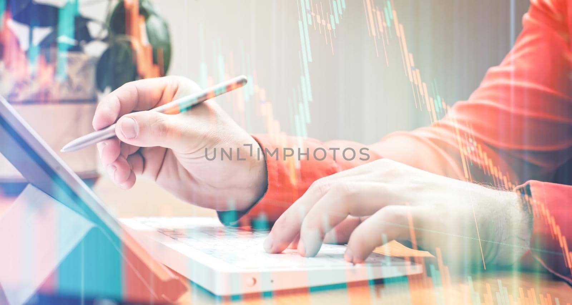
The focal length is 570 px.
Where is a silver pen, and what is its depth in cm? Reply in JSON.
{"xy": [163, 109], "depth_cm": 39.7}
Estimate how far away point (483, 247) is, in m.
0.324
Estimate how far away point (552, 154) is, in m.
0.575
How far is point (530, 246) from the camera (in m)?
0.328
